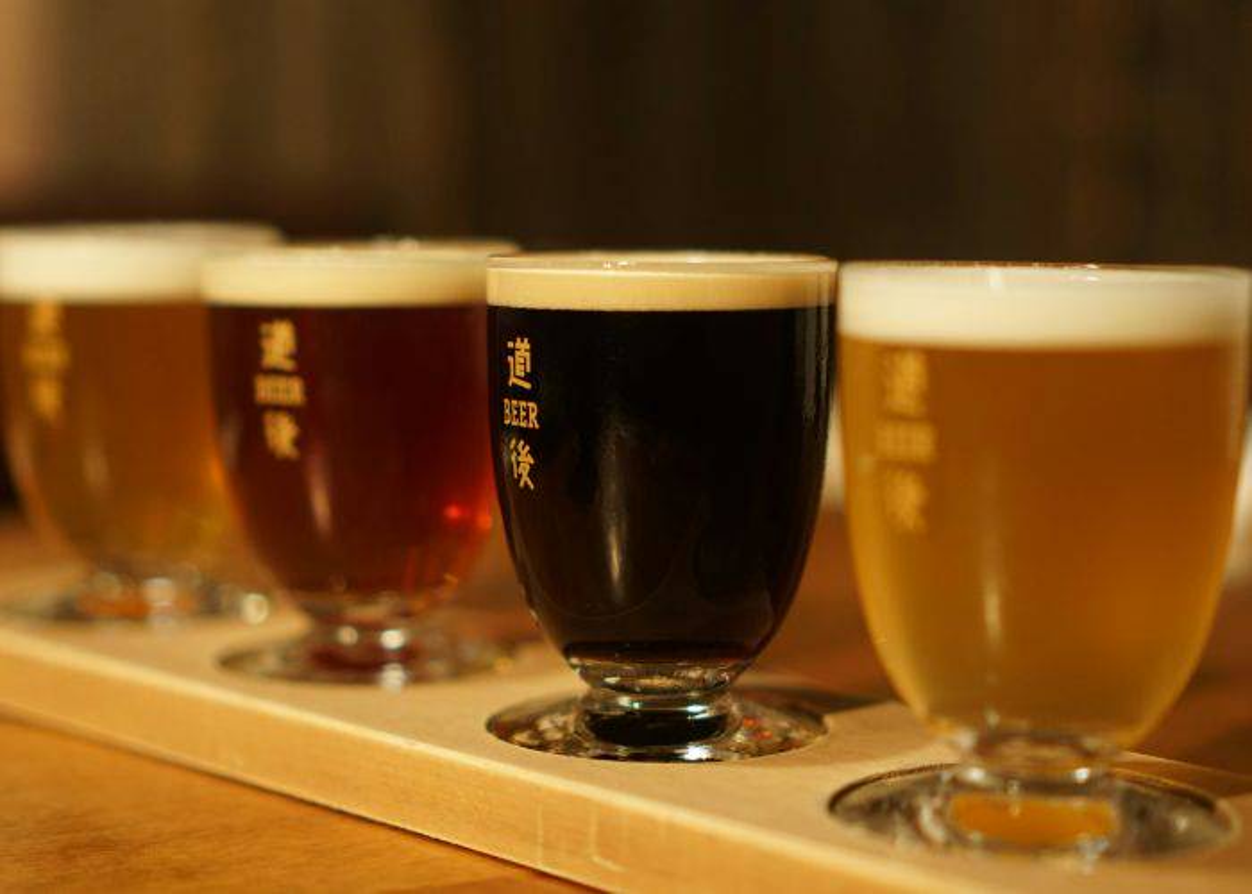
Query: Sanity check: how long is the beer glass located at (660, 485) really? Tell me briefly.
Result: About 3.6 inches, I think.
Query: How far off is the glass foot located at (1034, 816) from whoever took this picture? Tell me briefly.
Result: Roughly 20.1 inches from the viewpoint.
Query: Okay, and how long is the amber ale glass located at (1040, 522)? Tell me briefly.
Result: Somewhere around 3.7 inches.
Query: open gripper how much for the amber ale glass located at (1040, 522)? Tell me briefly.
Result: roughly 2.4 inches
Query: What's the actual width across the beer glass located at (660, 485)? Tell me briefly.
Result: 2.3 inches
Query: How long does the glass foot located at (1034, 816) measure from end to end? Tell me briefly.
Result: Around 2.6 inches long.
